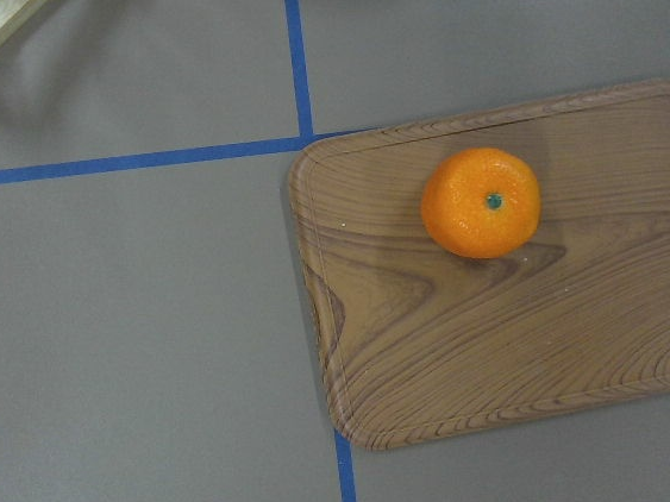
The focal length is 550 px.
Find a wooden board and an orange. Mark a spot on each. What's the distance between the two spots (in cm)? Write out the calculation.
Wooden board: pixel (440, 344), depth ≈ 37.8 cm
Orange: pixel (481, 200), depth ≈ 33.6 cm
Difference in the image plane ≈ 9.8 cm
Depth difference = 37.8 - 33.6 = 4.2 cm
Distance = √(difference in the image plane² + depth difference²) = √(9.8² + 4.2²) = 10.7 cm
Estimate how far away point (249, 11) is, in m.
0.406
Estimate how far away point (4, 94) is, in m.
0.398
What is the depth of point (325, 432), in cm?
38.4
